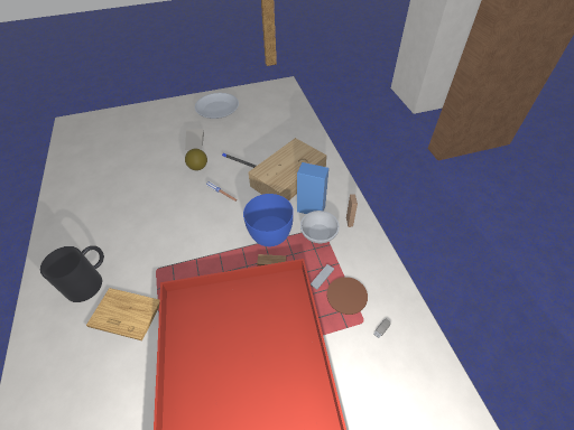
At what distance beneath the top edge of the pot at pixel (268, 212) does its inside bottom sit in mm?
About 76 millimetres.
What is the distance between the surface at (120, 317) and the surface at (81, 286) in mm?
About 112 millimetres.
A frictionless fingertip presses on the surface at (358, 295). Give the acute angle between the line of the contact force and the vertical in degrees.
About 0 degrees.
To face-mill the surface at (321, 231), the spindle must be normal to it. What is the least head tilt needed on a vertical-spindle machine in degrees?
About 1 degree.
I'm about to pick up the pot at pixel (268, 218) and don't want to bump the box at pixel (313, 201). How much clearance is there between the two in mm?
About 36 millimetres.
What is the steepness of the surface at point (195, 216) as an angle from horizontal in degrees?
About 0 degrees.
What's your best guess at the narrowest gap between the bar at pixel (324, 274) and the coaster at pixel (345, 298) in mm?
About 16 millimetres.
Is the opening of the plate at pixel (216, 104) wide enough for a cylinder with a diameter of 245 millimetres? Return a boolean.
False
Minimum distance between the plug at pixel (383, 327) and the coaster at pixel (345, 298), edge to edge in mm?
About 48 millimetres.
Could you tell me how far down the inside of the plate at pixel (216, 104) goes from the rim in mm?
About 17 millimetres.
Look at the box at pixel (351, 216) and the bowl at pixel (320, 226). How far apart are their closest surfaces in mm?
About 30 millimetres.
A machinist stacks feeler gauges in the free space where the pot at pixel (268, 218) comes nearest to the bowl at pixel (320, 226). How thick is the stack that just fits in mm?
About 20 millimetres.
